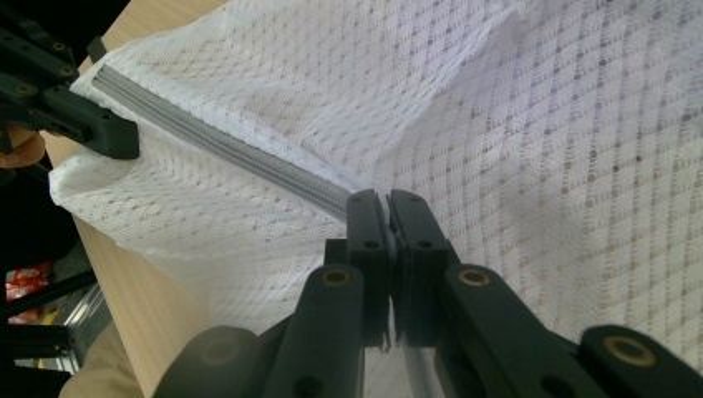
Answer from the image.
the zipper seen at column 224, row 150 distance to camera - 149 millimeters
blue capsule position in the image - no blue capsule visible
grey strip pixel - column 317, row 191
